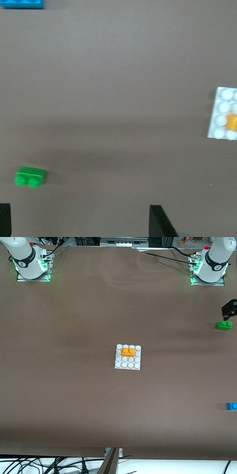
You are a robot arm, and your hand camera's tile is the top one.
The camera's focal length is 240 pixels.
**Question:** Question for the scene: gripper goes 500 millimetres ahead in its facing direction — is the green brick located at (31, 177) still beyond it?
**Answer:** no

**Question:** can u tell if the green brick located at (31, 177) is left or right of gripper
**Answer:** left

